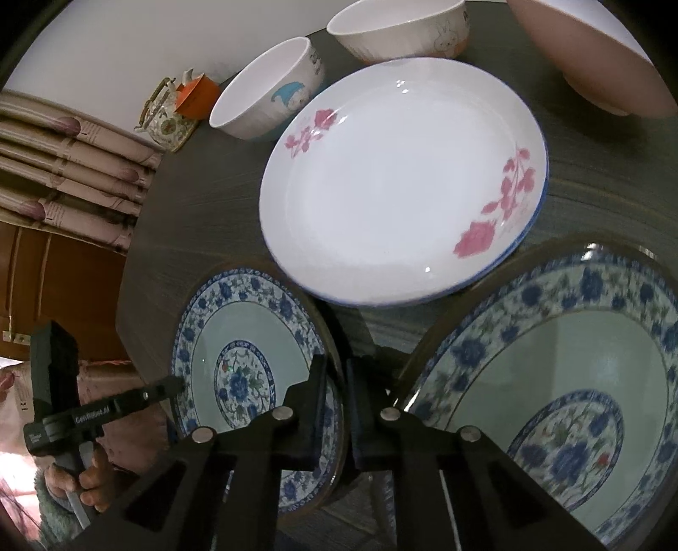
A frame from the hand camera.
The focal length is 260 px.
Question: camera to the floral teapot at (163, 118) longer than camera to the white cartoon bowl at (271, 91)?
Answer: Yes

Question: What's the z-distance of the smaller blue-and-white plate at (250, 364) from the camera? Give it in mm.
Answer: Around 181 mm.

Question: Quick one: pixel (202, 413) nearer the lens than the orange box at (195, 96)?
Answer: Yes

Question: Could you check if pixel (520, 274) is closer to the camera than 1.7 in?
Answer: No

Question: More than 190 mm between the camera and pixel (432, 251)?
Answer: No

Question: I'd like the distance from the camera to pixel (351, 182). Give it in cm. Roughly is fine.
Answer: Somewhere near 16 cm.

